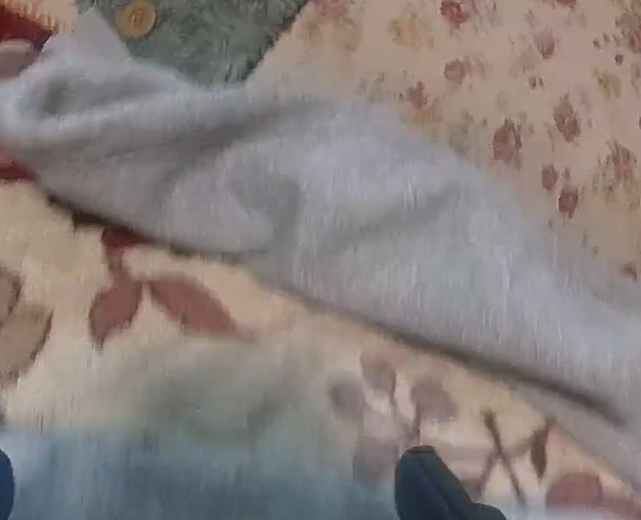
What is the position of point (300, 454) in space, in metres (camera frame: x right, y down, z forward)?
(-0.006, 0.077, 0.199)

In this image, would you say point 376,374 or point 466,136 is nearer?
point 376,374

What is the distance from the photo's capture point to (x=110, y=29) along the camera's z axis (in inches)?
12.30

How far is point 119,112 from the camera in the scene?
220 mm

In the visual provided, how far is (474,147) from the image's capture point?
366 mm

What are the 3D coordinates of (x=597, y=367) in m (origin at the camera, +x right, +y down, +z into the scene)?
(0.146, 0.051, 0.241)

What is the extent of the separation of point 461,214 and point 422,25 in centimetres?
17.4

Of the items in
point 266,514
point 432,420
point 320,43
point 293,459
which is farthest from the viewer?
point 320,43

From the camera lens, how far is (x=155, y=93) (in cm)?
23.3

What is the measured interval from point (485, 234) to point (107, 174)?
7.34 inches

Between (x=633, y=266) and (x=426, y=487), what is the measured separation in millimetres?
387

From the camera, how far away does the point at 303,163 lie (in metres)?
0.249

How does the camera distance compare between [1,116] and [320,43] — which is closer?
[1,116]

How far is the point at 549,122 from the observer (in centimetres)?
36.9

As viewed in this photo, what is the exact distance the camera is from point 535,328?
0.804ft

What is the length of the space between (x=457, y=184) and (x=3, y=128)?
223 mm

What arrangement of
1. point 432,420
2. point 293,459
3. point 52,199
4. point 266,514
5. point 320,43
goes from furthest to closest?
1. point 320,43
2. point 52,199
3. point 432,420
4. point 293,459
5. point 266,514

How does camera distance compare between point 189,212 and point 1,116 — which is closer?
point 1,116

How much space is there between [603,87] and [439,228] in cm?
24.5

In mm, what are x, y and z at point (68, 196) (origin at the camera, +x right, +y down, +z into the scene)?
(-119, -32, 229)

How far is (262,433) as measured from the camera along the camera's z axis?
0.202 metres

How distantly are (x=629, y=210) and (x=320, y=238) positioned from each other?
29.7cm

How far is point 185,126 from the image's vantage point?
0.761ft
